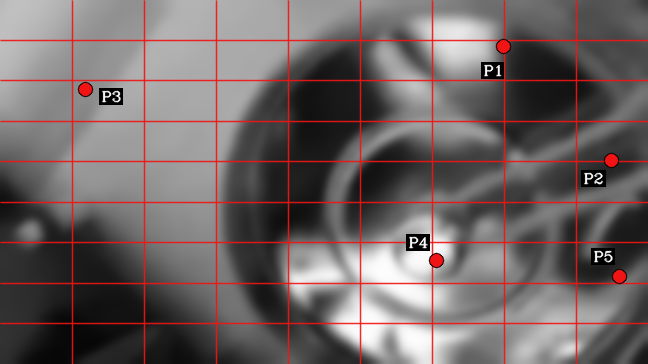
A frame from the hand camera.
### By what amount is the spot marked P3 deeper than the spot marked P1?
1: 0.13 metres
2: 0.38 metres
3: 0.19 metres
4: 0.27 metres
1: 0.13 metres

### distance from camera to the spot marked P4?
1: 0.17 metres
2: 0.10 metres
2: 0.10 metres

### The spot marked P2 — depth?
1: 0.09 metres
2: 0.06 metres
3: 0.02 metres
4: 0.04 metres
1: 0.09 metres

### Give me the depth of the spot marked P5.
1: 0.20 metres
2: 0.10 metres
2: 0.10 metres

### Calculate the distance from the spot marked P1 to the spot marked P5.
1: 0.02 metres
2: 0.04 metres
2: 0.04 metres

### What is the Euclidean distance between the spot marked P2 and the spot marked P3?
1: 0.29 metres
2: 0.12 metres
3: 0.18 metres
3: 0.18 metres

